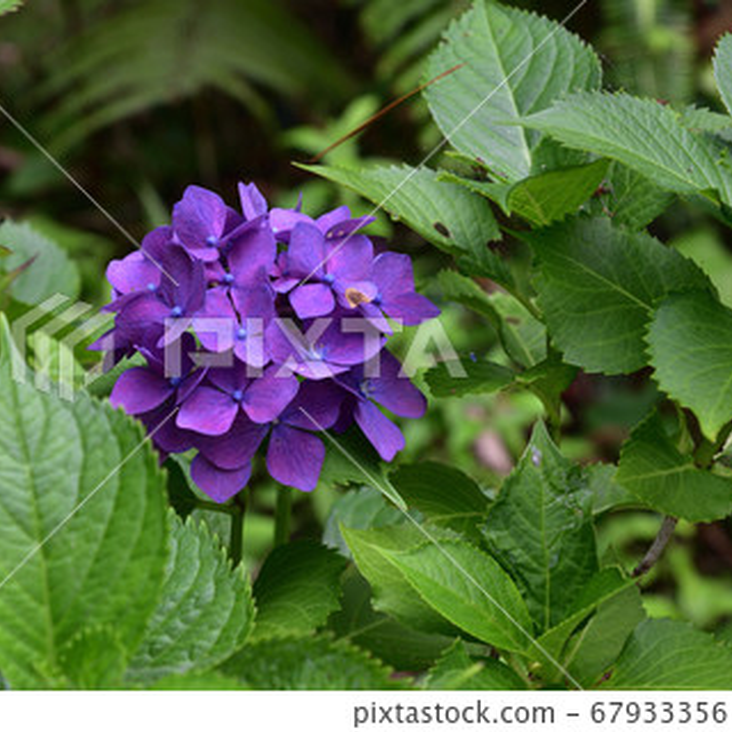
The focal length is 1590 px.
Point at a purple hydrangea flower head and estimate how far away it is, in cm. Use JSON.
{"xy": [261, 339], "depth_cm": 67.6}
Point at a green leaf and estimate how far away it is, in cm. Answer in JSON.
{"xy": [40, 522], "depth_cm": 58.1}
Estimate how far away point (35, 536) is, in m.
0.580
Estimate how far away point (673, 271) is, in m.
0.723
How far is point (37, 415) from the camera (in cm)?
59.4
